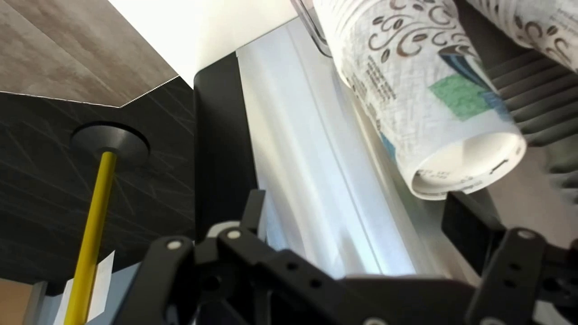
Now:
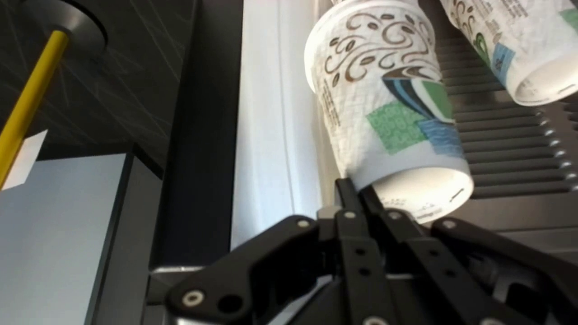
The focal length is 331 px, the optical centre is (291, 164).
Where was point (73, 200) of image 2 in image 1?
hidden
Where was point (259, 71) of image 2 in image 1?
[281, 181]
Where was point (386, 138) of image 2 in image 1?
moved
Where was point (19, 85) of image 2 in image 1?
[88, 207]
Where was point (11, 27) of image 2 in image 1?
[69, 162]
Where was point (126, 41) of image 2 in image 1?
[165, 140]
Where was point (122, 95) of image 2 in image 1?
[175, 188]
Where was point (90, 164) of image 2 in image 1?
hidden
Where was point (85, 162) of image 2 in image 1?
hidden
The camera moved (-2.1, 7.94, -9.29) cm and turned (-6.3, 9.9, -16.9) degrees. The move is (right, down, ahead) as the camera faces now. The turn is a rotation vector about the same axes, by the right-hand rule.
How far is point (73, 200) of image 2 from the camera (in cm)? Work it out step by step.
Same point in image 1: hidden, so can't triangulate
Estimated depth ≈ 220.0 cm
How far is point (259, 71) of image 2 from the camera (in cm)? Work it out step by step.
Same point in image 1: (281, 181)
Lens distortion: small
Corrected for the turn = (281, 181) rotated by (6.3, -9.9, 16.9) degrees = (224, 133)
Shift in y = 133 - 71 = 62 px
Pixels from centre = 133 - 164 = -31 px
Depth = (focal length × move down - pixels from centre × move ahead) / shift = (331 × 7.94 - (-31) × (-9.29)) / 62 = (2628.14 - 287.99) / 62 = 2340.15 / 62 = 37.7 cm
